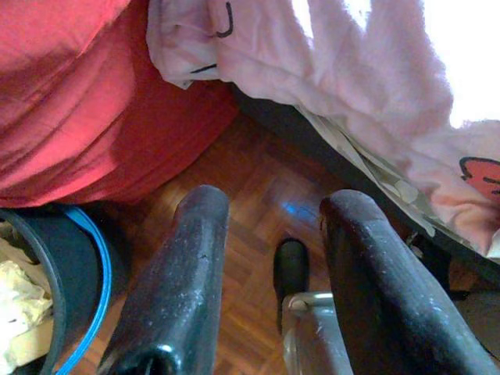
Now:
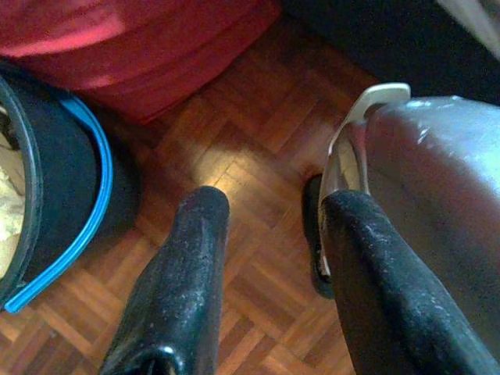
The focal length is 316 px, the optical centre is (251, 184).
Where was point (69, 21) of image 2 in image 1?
[76, 176]
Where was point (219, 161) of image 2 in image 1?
hidden
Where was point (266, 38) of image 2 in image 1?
[228, 131]
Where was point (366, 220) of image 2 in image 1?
on the gripper
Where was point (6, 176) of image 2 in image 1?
[23, 272]
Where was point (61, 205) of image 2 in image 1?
[74, 306]
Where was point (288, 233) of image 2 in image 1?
[256, 289]
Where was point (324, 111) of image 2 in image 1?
[279, 188]
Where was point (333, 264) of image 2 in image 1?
on the gripper
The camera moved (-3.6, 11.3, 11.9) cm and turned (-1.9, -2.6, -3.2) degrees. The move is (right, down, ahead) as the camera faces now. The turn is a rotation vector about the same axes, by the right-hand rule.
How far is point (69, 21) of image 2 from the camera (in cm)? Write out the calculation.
Match in image 1: (76, 176)
Lens distortion: small
With the camera's turn undone = (76, 176) rotated by (1.9, 2.6, 3.2) degrees = (95, 157)
Disparity in y = 157 - 21 = 136 px
Pixels from centre = 157 - 184 = -27 px
Depth = (focal length * move down - pixels from centre * move ahead) / disparity = (316 * 11.3 - (-27) * 11.9) / 136 = (3570.8 - (-321.3)) / 136 = 3892.1 / 136 = 28.6 cm
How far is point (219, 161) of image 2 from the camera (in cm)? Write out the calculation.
Match in image 1: hidden, so can't triangulate
Depth ~ 55.2 cm
